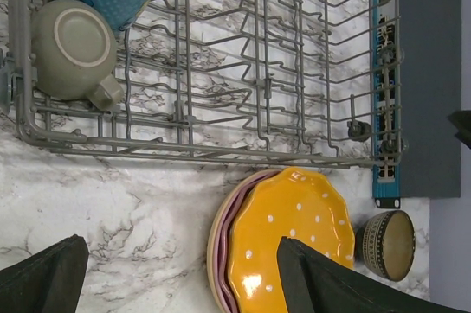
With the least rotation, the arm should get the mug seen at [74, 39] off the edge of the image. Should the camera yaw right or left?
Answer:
Right
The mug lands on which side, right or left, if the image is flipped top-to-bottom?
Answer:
Left
